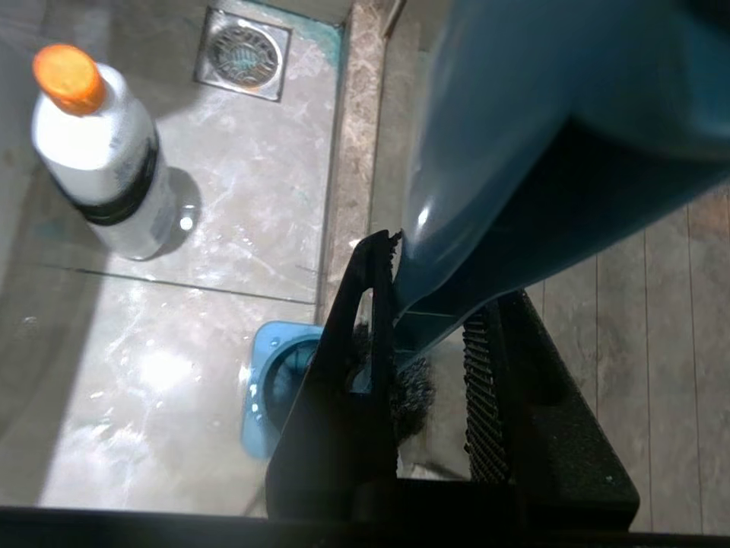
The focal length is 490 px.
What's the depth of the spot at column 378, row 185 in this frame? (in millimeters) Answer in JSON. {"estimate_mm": 533}
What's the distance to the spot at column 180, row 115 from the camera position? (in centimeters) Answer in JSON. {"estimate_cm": 55.2}
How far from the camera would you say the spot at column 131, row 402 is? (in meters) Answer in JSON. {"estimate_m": 0.486}
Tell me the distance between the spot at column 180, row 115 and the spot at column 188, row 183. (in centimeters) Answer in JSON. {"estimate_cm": 8.1}
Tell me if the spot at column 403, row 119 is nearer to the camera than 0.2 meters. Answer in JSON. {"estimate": false}
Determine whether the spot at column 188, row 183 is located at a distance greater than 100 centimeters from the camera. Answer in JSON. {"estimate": false}
